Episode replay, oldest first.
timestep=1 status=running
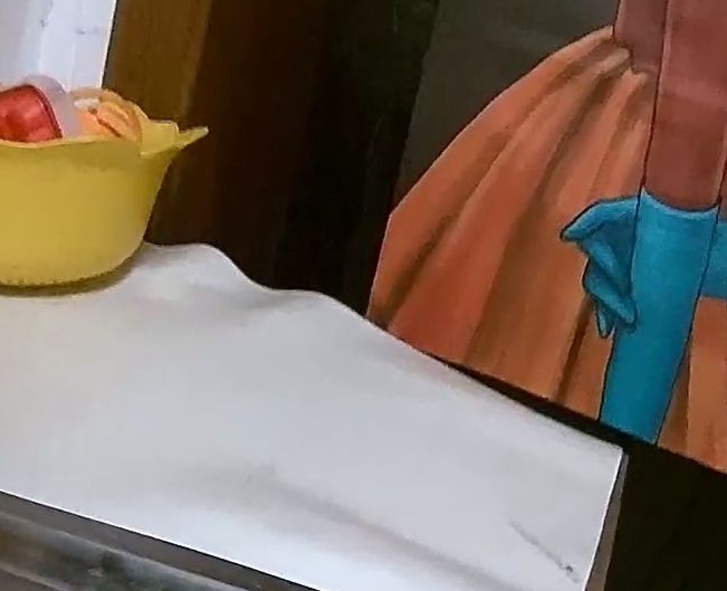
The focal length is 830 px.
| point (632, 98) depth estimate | 27.6 inches |
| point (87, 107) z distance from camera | 19.3 inches |
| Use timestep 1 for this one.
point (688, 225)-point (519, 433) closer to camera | point (519, 433) |
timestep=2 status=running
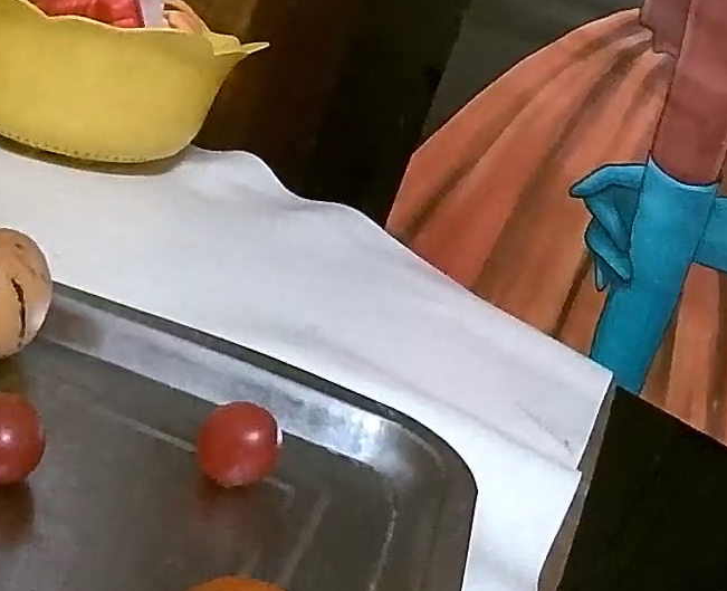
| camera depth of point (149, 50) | 18.3 inches |
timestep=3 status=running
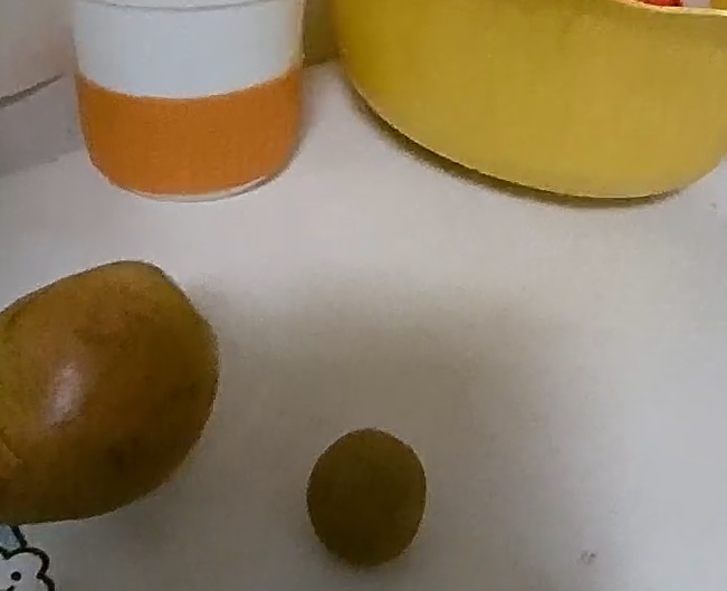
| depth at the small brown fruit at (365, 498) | 7.0 inches |
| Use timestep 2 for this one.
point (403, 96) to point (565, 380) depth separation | 14.0 inches |
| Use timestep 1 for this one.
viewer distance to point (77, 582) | 9.2 inches |
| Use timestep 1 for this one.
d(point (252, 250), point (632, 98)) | 14.7 inches |
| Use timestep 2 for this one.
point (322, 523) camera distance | 9.4 inches |
